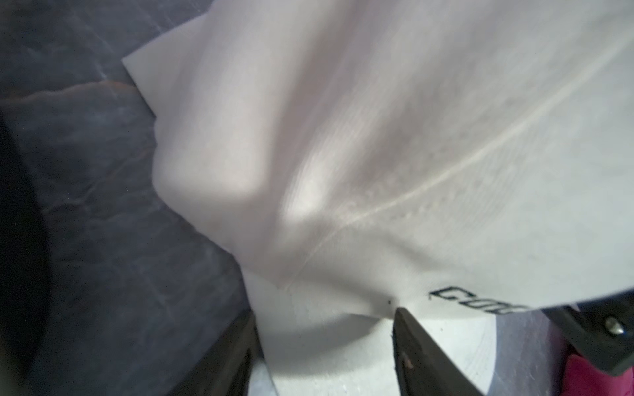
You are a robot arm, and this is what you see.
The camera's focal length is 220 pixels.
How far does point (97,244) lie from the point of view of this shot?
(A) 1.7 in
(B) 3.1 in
(B)
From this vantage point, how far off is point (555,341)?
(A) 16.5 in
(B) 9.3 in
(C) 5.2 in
(B)
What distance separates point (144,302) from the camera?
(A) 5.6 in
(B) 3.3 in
(B)
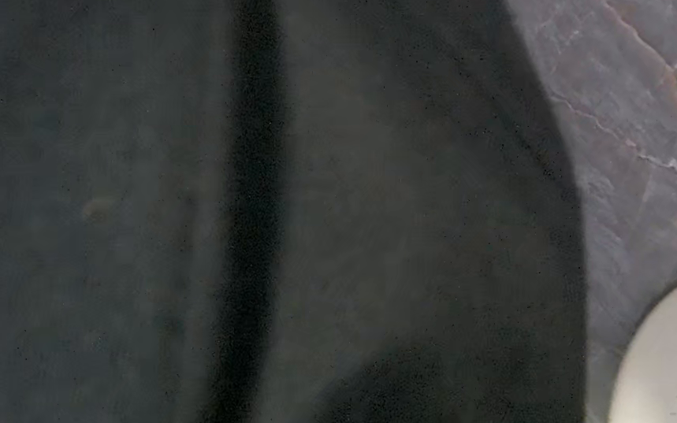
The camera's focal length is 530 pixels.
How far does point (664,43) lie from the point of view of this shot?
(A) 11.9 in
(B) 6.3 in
(B)
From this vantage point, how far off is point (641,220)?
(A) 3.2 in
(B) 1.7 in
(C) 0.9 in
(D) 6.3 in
(D)
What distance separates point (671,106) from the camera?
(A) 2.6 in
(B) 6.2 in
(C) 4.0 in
(B)
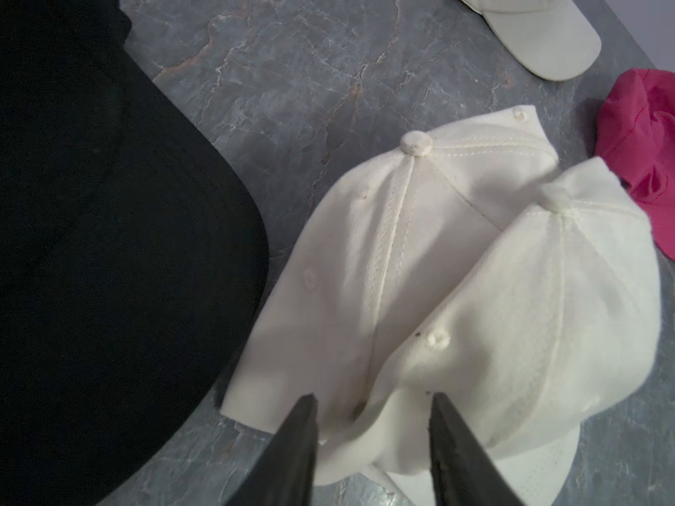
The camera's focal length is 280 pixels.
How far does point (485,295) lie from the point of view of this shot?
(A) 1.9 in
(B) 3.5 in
(B)
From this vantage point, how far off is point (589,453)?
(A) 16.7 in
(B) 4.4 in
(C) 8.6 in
(C)
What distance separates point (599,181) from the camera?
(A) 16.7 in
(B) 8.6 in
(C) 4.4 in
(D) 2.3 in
(C)
